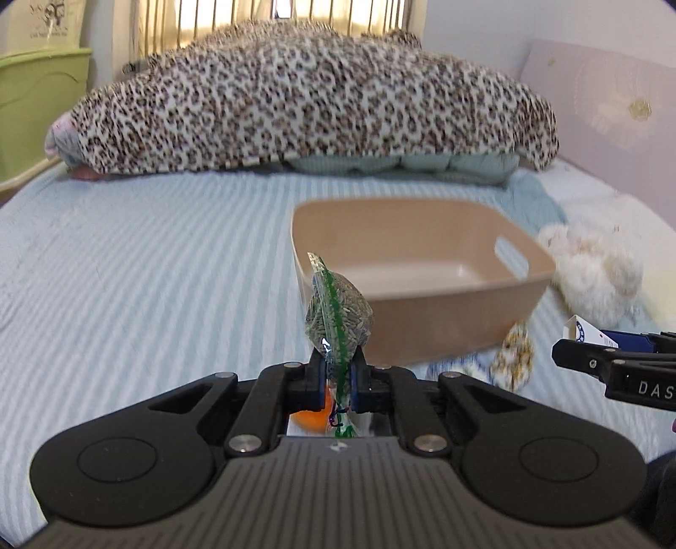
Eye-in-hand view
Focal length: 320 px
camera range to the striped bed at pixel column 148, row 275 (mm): 397
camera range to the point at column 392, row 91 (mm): 652
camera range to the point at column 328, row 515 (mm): 41
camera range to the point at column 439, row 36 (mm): 1073
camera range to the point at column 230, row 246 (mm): 476
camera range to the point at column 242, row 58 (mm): 645
